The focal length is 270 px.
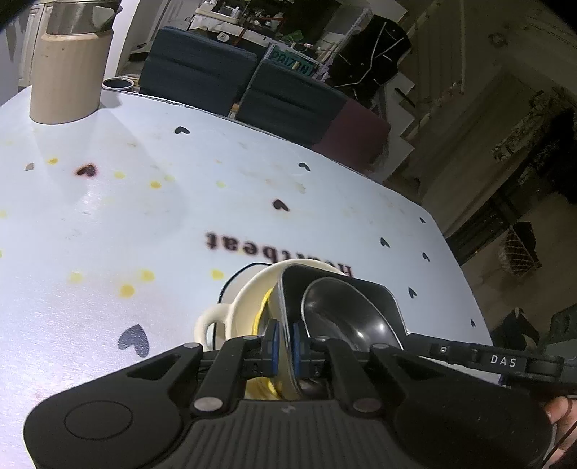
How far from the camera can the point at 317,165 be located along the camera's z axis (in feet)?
1.812

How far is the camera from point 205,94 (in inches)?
28.65

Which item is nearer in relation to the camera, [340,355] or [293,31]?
[340,355]

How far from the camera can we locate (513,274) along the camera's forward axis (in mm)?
1416

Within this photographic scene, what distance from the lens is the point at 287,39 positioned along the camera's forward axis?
1419 mm

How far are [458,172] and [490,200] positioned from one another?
0.463 meters

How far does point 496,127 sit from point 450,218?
1149mm

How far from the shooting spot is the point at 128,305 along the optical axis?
0.208 metres

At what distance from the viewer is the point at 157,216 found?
27.6cm

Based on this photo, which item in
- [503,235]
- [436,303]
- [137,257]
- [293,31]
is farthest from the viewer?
[503,235]

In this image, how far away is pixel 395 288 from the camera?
425mm

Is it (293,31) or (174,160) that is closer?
(174,160)

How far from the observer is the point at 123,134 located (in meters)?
0.322

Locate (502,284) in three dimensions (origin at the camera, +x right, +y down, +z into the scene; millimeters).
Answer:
(1791, 171, 1724)

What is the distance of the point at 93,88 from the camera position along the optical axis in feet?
0.914

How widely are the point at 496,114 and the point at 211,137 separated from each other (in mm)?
2983

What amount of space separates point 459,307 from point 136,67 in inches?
93.68

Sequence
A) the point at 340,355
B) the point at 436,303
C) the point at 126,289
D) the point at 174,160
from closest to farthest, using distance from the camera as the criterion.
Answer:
the point at 340,355, the point at 126,289, the point at 174,160, the point at 436,303

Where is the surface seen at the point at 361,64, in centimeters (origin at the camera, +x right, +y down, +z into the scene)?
(51.7, -138.7, 145.3)

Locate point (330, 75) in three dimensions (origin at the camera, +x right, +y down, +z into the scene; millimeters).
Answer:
(301, -1319, 1536)

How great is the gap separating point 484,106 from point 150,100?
310.1 cm

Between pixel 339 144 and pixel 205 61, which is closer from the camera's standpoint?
pixel 205 61

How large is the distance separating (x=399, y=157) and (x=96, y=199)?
252.0cm
